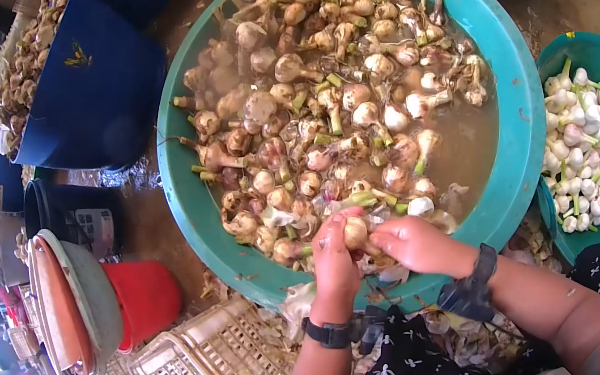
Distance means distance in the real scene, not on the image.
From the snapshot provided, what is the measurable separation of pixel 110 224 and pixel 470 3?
1.214 metres

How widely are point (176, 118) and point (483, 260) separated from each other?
23.90 inches

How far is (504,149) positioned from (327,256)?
0.373 meters

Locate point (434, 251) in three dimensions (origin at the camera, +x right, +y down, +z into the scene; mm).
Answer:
(151, 76, 281)

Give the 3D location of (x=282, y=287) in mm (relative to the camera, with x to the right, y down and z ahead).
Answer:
(-36, 176, 464)

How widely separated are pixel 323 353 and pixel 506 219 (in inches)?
13.01

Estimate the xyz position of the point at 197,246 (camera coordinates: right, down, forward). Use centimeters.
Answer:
(-20.0, 11.4, 49.8)

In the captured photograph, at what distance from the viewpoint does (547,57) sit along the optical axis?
0.337m

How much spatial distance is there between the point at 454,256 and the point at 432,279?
12.7cm

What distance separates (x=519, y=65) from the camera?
32.0cm

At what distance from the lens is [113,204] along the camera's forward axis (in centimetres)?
88.5

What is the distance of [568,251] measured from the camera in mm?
314

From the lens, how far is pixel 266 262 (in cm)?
52.2

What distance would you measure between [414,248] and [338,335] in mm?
144

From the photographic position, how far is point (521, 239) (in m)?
0.433

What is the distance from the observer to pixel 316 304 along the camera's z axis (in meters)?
0.329

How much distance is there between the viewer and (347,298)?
0.327m

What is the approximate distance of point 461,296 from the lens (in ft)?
0.777
